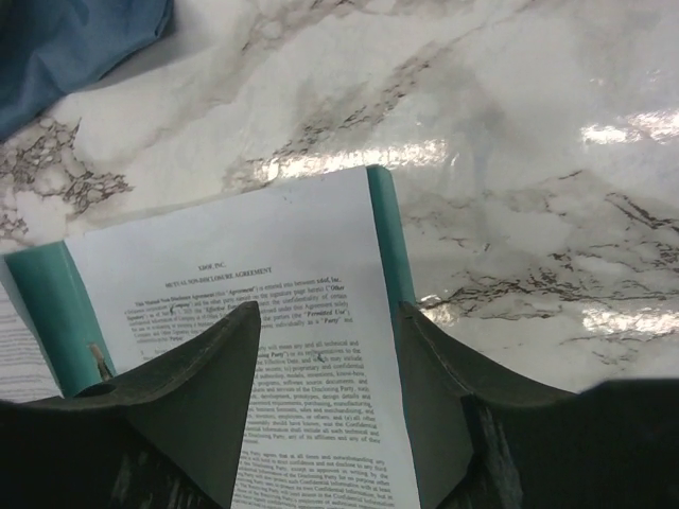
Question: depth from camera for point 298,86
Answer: ~19.9 cm

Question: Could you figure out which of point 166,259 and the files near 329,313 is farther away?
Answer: Point 166,259

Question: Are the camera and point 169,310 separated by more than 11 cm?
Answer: Yes

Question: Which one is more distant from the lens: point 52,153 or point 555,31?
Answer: Point 52,153

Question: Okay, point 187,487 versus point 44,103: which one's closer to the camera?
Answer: Point 187,487

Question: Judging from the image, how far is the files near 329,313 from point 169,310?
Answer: ~11.5 cm

